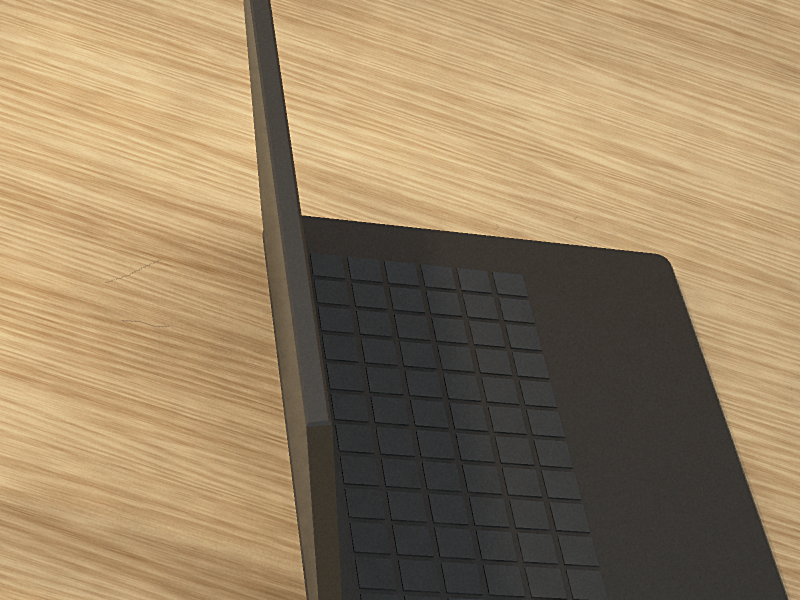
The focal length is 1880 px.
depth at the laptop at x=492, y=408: 87.6 centimeters
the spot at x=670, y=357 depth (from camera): 93.8 centimeters
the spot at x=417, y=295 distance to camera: 92.1 centimeters
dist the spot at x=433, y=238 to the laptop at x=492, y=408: 11.9 centimeters
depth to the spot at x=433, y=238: 95.8 centimeters
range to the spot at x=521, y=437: 86.8 centimeters
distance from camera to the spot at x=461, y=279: 93.8 centimeters
